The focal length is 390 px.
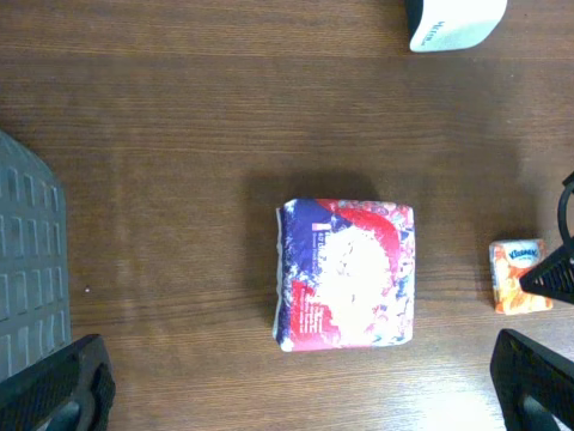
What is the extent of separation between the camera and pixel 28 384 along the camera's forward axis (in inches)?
2.89

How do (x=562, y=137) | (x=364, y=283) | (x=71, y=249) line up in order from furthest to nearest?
(x=562, y=137) > (x=71, y=249) > (x=364, y=283)

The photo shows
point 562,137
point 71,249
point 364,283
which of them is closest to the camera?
point 364,283

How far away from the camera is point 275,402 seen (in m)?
0.385

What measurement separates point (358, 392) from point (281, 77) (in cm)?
33.6

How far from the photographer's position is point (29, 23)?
392mm

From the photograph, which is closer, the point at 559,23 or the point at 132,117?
the point at 132,117

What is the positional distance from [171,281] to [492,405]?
1.187ft

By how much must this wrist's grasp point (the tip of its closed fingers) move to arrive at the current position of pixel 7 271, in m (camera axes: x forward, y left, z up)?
(0.163, 0.184, -0.002)

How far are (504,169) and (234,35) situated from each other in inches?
13.01

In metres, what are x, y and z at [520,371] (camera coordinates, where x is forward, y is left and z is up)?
(0.080, -0.050, -0.033)

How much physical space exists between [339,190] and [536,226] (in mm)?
232

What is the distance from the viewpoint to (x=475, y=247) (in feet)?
1.366

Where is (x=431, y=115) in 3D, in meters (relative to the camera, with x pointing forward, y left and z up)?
(0.424, -0.160, 0.111)

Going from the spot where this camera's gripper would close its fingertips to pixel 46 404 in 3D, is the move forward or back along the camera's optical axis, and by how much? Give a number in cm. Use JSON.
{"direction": "back", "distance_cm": 1.8}

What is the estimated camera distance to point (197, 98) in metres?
0.401

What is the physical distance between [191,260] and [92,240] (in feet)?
0.315

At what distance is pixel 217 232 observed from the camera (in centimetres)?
39.3

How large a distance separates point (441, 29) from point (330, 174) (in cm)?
18.8

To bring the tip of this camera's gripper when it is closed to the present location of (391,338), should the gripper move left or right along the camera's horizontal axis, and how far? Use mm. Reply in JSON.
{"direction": "right", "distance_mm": 92}

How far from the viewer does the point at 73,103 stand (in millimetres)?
390

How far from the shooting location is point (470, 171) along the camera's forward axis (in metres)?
0.423

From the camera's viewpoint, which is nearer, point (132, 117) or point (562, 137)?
point (132, 117)

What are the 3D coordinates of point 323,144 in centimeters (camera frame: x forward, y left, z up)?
(41.0, -3.9, 7.5)

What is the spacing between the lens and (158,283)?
38.4 cm

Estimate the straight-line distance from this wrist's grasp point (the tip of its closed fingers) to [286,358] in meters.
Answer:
0.314
